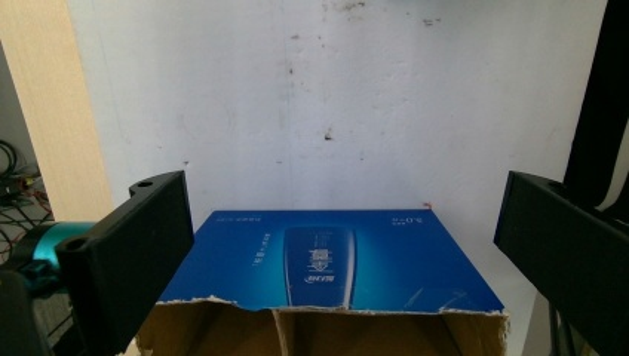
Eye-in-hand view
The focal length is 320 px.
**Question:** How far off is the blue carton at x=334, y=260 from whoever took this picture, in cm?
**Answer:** 26.1 cm

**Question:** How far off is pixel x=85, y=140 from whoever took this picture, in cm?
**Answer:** 35.7 cm

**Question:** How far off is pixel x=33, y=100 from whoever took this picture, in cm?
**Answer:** 34.6 cm

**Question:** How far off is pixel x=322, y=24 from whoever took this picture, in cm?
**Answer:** 30.4 cm

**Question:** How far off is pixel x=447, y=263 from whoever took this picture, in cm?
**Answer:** 25.7 cm

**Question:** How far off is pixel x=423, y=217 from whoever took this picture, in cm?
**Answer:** 33.9 cm

